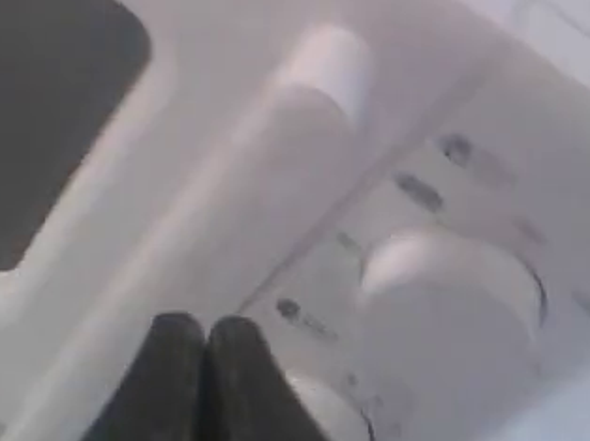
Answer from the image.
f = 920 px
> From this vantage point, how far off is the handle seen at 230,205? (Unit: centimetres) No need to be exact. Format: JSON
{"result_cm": 24}
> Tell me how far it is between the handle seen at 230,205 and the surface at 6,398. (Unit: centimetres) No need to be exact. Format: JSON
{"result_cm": 15}
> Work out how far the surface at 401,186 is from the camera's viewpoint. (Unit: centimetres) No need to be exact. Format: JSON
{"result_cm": 23}
